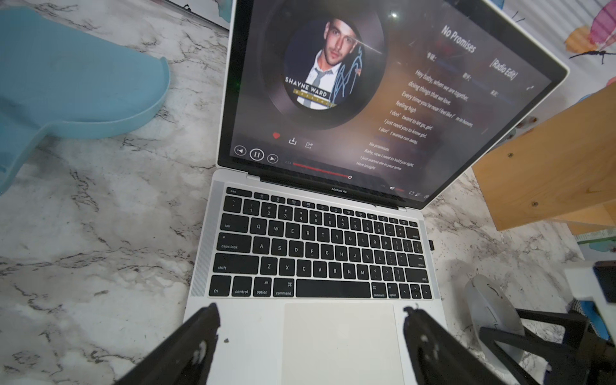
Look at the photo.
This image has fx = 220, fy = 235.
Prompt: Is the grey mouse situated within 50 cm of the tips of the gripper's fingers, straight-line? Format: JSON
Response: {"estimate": true}

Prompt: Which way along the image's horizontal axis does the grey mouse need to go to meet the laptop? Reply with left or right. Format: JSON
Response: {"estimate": "left"}

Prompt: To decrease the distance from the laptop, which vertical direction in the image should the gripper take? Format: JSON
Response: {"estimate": "up"}

